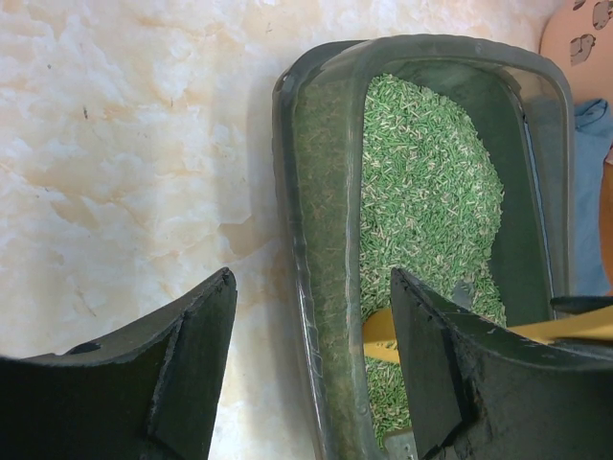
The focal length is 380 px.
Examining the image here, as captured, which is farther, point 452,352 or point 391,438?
point 391,438

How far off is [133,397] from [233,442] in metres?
0.245

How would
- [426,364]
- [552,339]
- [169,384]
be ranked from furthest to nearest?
1. [552,339]
2. [426,364]
3. [169,384]

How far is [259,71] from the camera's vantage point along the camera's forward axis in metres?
0.302

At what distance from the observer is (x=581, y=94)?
17.01 inches

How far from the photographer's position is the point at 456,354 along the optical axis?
8.3 cm

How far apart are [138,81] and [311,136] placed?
0.442ft

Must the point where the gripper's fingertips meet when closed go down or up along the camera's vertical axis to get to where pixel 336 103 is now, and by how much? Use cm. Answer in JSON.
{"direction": "up", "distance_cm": 9.1}

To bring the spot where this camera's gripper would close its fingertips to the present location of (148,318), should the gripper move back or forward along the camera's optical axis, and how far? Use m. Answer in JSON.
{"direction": "back", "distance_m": 0.054}

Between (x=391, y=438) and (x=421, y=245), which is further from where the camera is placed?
(x=421, y=245)

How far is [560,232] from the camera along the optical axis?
12.49 inches

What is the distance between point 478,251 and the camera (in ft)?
1.184

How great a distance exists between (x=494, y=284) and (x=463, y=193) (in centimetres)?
11.7

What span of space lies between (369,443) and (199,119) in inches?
9.74

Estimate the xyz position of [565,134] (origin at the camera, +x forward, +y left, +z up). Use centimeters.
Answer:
(30.1, -20.7, 7.8)

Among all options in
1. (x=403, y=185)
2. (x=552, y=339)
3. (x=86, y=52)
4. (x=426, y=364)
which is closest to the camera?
(x=426, y=364)

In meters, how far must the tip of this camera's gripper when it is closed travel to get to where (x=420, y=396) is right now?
0.059

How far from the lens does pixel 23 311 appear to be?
0.223m

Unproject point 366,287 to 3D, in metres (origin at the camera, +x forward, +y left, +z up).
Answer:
(0.316, -0.046, -0.048)

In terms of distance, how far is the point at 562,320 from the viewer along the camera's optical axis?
0.186 meters

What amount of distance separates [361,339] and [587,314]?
0.115 m

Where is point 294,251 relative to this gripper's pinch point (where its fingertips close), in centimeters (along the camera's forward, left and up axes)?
(8.9, 1.2, 0.6)

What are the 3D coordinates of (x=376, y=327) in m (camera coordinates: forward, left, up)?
(0.303, -0.053, -0.078)

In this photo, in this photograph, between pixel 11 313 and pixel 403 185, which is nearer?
pixel 11 313

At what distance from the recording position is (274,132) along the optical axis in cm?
24.1

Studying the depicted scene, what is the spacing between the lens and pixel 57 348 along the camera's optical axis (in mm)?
229

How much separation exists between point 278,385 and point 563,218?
27.5 centimetres
